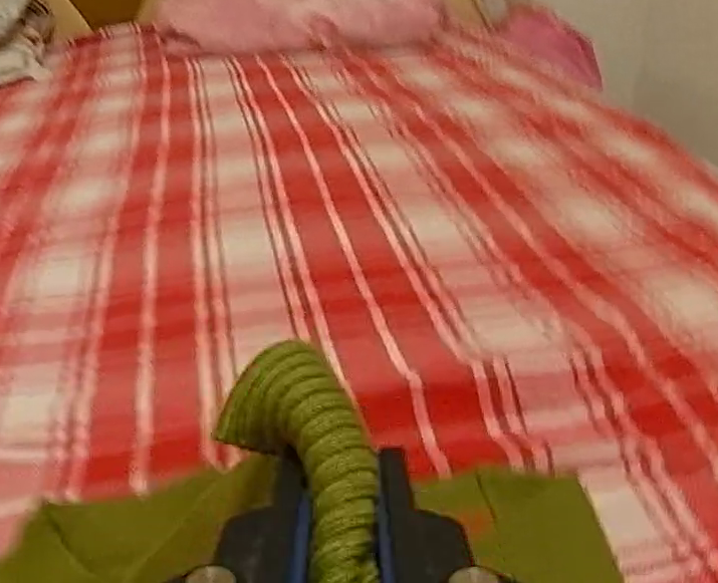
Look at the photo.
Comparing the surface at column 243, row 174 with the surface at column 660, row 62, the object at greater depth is the surface at column 660, row 62.
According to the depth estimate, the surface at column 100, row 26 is 50.7 inches from the camera.
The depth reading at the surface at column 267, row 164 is 24.6 inches.
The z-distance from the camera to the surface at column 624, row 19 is 66.0 inches.
